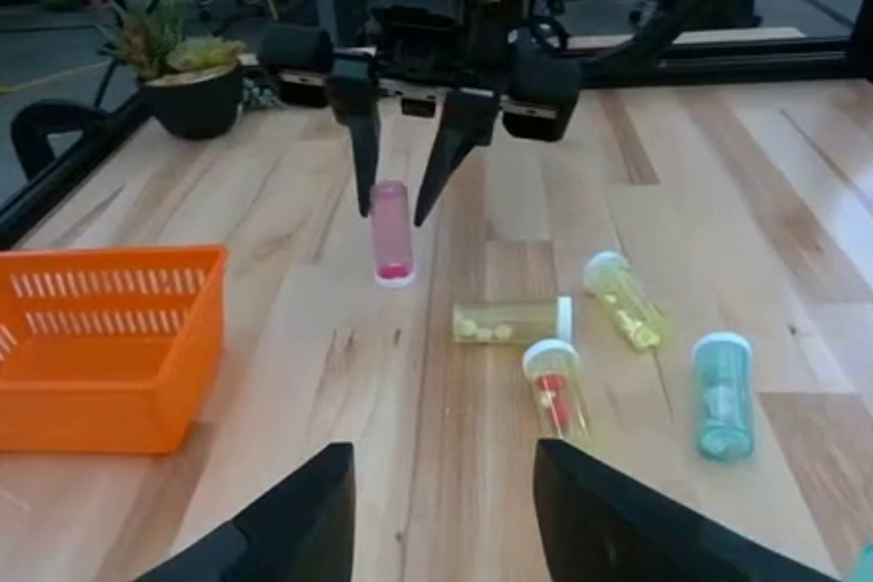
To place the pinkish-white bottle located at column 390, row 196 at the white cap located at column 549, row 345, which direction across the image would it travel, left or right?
right
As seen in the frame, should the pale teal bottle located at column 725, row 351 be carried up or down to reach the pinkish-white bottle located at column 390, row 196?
up
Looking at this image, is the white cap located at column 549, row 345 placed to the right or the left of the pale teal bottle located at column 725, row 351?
left
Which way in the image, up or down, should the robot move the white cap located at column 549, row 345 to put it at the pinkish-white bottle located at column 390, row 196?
up
